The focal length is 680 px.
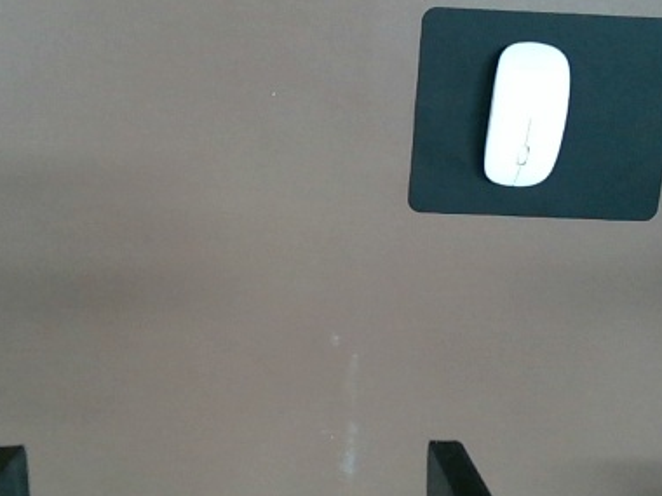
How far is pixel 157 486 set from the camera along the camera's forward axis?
61.0 cm

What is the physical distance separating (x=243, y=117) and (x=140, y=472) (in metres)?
0.330

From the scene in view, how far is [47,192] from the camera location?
52.9 cm

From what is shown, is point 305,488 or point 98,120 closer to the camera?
point 98,120

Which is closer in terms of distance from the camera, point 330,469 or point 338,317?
point 338,317

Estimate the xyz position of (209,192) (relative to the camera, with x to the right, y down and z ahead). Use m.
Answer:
(-0.098, -0.045, 0.540)

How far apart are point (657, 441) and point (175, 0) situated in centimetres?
56.2

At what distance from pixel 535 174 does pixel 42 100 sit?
1.287ft

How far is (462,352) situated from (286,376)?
0.500ft

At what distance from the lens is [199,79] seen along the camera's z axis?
51.5 centimetres

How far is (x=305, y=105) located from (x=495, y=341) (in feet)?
0.852

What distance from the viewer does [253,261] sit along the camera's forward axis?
0.560 meters

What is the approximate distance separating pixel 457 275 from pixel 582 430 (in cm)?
18.7

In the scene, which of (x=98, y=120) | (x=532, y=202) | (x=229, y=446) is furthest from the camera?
(x=229, y=446)

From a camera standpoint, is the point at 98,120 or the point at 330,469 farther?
the point at 330,469

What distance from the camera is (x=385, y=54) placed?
52.3 centimetres

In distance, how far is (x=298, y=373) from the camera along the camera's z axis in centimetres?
59.0

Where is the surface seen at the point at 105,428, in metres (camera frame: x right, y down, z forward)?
(-0.199, 0.159, 0.590)

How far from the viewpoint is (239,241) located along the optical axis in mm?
554

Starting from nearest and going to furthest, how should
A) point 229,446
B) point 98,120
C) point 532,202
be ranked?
1. point 98,120
2. point 532,202
3. point 229,446

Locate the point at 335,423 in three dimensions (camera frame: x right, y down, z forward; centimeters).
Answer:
(0.3, 15.3, 60.6)

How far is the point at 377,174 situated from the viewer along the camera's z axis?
1.800ft

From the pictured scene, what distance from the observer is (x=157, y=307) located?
563mm
